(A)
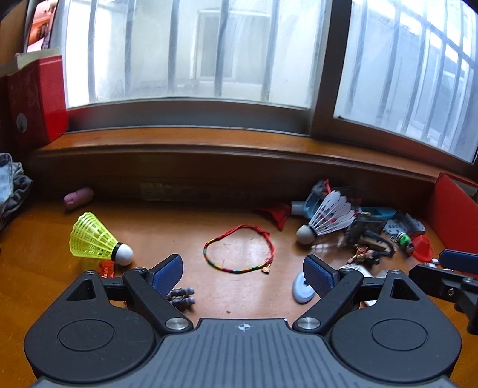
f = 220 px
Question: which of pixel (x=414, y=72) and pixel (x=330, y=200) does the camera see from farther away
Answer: Pixel (x=414, y=72)

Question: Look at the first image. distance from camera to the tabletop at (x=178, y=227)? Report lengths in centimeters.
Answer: Approximately 31.5 cm

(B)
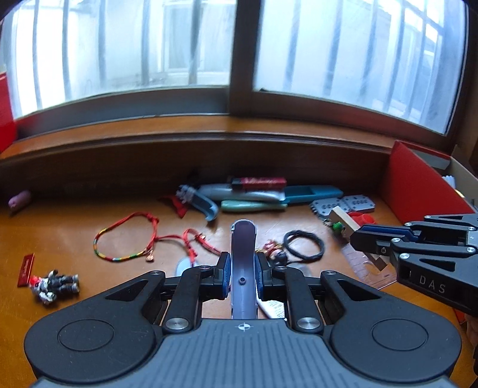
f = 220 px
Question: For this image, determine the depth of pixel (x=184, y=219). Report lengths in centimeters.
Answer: Approximately 30.3 cm

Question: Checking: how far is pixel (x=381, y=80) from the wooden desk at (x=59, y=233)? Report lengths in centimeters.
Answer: Approximately 84.5 cm

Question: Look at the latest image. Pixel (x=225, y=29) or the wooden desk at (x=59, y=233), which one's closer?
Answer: The wooden desk at (x=59, y=233)

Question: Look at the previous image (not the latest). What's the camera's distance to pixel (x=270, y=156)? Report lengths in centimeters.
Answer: Approximately 33.4 cm

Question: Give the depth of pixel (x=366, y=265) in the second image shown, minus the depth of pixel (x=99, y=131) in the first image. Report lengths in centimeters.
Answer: -11.9 cm

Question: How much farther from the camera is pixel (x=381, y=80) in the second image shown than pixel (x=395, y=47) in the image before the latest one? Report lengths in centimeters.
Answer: 9.9 cm

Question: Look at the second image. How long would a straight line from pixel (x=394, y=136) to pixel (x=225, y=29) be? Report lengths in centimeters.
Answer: Approximately 48.3 cm

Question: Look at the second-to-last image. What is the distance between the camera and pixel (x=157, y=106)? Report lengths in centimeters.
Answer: Approximately 40.4 cm

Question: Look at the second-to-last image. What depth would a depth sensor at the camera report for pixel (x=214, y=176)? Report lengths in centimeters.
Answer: Approximately 34.9 cm

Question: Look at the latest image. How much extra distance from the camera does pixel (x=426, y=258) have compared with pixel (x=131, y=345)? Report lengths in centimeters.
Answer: Approximately 5.0 cm

